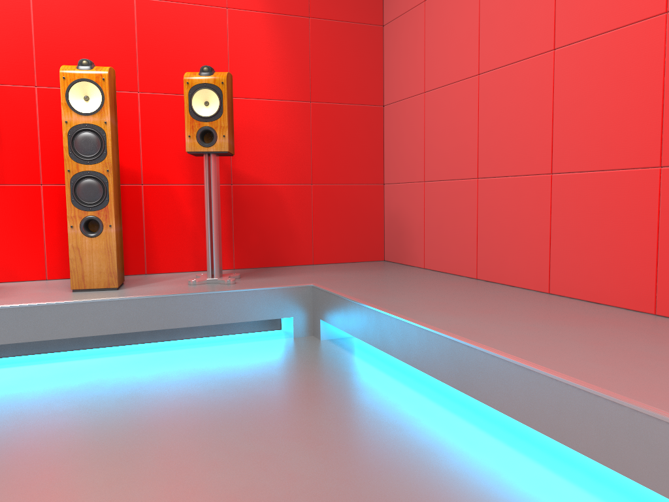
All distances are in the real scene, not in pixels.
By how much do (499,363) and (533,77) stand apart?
4.82 ft

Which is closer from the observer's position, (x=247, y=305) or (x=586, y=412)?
(x=586, y=412)

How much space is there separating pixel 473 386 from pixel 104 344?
176 centimetres

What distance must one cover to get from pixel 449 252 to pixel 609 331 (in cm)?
139

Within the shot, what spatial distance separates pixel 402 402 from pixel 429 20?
7.28ft

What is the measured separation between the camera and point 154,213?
3237 millimetres

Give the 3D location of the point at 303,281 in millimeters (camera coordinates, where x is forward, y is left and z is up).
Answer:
(2902, 155, -152)

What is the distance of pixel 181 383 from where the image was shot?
2099 millimetres

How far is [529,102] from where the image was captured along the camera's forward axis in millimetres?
2495

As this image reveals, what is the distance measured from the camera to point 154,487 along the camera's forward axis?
134 centimetres

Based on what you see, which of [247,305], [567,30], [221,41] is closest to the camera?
[567,30]

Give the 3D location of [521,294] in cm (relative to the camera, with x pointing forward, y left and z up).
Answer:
(243, -79, -18)

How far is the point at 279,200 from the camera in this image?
3.51m

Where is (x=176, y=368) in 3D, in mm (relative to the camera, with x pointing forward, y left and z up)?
(2290, 624, -463)

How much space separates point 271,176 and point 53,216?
1.21m

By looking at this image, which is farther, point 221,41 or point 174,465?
point 221,41

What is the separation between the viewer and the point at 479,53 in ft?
9.17

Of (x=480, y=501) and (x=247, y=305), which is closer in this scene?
(x=480, y=501)

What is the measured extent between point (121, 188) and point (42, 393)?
1.43 metres

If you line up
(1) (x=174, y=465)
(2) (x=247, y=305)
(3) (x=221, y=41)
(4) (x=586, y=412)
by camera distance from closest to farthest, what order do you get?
(4) (x=586, y=412) → (1) (x=174, y=465) → (2) (x=247, y=305) → (3) (x=221, y=41)

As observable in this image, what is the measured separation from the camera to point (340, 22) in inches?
140

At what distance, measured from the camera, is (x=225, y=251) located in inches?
134

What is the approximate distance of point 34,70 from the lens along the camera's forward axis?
2.96 metres
